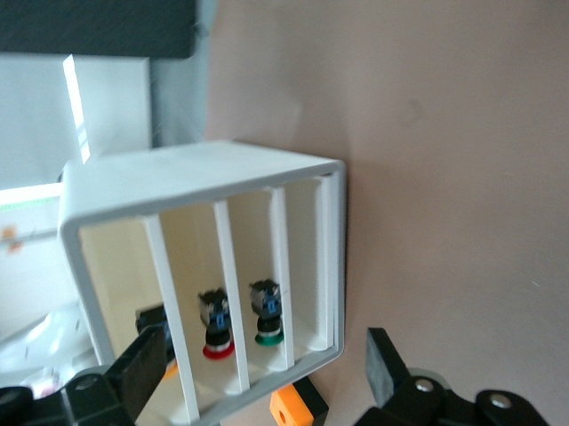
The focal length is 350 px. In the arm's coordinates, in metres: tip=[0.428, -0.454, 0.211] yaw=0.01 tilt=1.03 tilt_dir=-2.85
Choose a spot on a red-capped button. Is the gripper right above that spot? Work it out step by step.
Red-capped button: pixel (218, 348)
Where the gripper would land: (503, 244)
Offset right in the picture ≈ -0.207 m
Offset up in the picture ≈ -0.164 m
Picture right, in the arm's axes = (cos(yaw), sin(yaw)) = (cos(0.01), sin(0.01)) = (1.000, 0.010)
Picture up, in the arm's axes = (-sin(yaw), cos(yaw)) = (-0.010, 1.000)
Move = offset right × picture right + offset up × picture up = -0.207 × (1.000, 0.010) + (-0.164) × (-0.010, 1.000) = (-0.205, -0.166) m
Goal = tip + move = (0.428, -0.454) + (-0.205, -0.166) = (0.223, -0.620) m
Distance to move = √((-0.205)² + (-0.166)²) = 0.264 m
Lined up (within 0.02 m)? 0.264 ≥ 0.02, so no
